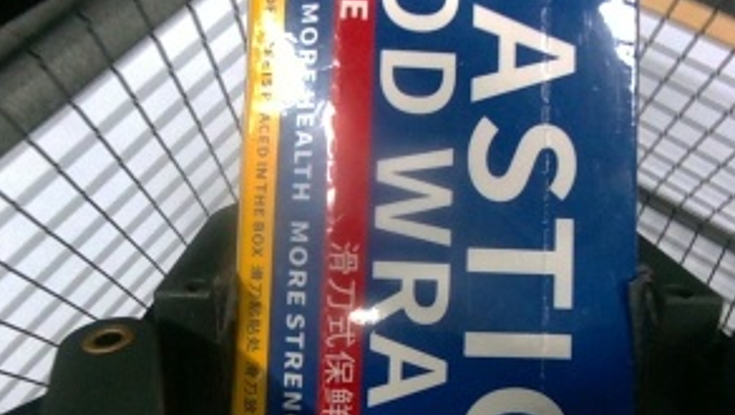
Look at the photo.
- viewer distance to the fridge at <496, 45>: not visible
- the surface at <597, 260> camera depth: 0.06 m
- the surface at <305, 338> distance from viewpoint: 0.06 m
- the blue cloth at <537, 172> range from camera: not in view
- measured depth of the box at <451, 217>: 0.06 m
